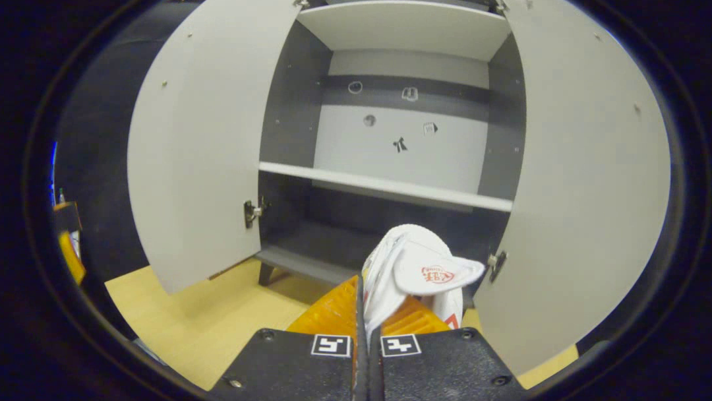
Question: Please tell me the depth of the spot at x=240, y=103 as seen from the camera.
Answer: 29.3 cm.

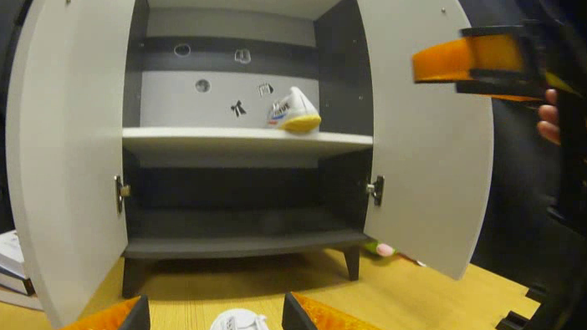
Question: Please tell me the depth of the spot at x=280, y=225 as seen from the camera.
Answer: 51.2 cm.

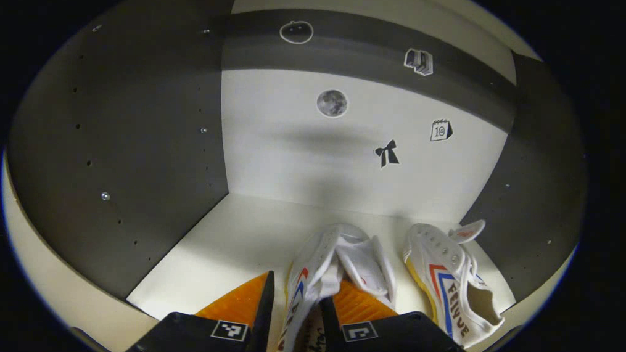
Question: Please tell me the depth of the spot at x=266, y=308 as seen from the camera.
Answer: 8.4 cm.

